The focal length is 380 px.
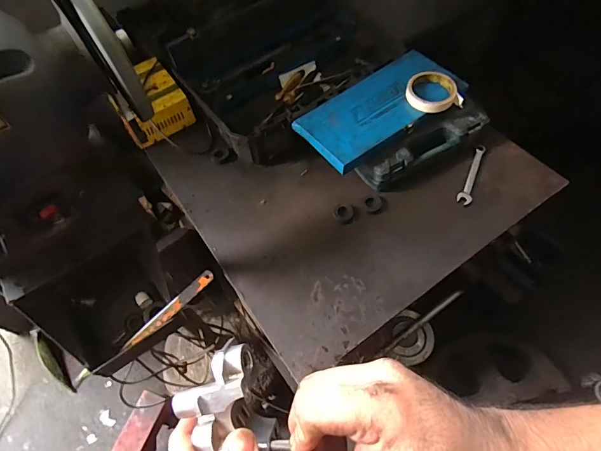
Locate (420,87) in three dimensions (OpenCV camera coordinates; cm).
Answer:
(23.6, -26.9, 74.9)

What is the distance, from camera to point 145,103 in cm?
35.0

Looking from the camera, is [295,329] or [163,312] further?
[295,329]

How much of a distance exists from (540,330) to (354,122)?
1.077 meters

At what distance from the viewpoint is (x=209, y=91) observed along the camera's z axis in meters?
0.846

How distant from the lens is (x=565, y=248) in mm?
1380

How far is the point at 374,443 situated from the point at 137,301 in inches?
13.13

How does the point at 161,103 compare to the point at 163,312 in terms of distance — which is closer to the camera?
the point at 163,312

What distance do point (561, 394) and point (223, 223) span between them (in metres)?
1.239

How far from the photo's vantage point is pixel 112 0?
100.9 centimetres

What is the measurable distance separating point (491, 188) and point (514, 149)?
0.117 metres

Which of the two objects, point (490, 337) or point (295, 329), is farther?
point (490, 337)

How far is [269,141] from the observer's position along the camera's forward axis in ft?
2.449

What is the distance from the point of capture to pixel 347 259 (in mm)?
671

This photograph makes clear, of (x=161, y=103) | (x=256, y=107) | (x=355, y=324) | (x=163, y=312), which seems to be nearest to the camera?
(x=163, y=312)

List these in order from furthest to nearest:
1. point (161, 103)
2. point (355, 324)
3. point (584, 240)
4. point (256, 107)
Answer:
point (584, 240) → point (256, 107) → point (161, 103) → point (355, 324)

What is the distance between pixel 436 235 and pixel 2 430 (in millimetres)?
1745

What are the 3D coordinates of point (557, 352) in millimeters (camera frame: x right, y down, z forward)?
(882, 435, 1314)

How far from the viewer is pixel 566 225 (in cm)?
139.2

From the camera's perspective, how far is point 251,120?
34.90 inches

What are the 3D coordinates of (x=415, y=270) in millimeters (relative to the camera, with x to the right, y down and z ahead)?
(196, 76, 654)

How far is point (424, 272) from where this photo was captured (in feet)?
2.130

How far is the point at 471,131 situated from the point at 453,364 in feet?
2.652
